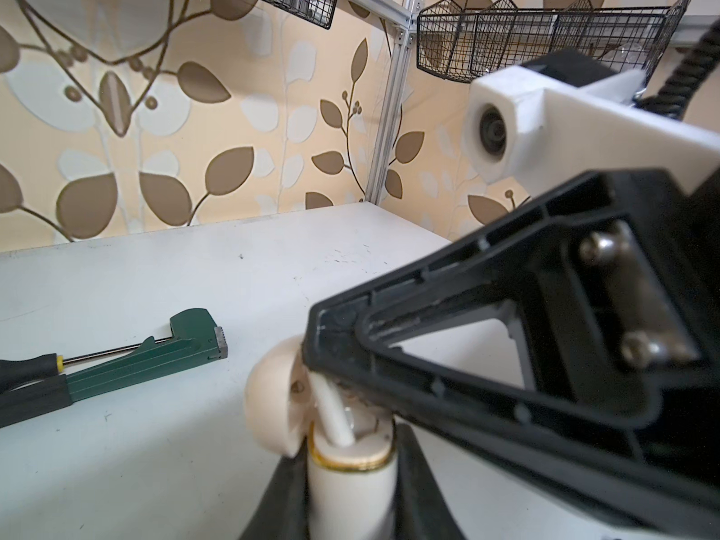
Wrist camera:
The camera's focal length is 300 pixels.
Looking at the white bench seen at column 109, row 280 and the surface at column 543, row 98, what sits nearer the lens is the surface at column 543, row 98.
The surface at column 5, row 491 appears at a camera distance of 179 millimeters.
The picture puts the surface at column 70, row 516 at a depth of 176 millimeters.
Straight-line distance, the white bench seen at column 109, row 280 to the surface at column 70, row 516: 258 millimeters.
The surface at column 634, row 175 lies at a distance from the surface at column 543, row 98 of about 51 millimeters.
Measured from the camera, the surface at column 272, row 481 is 64 millimeters away.
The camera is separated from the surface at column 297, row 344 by 84 millimeters.
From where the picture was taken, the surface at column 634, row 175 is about 78 millimeters away.
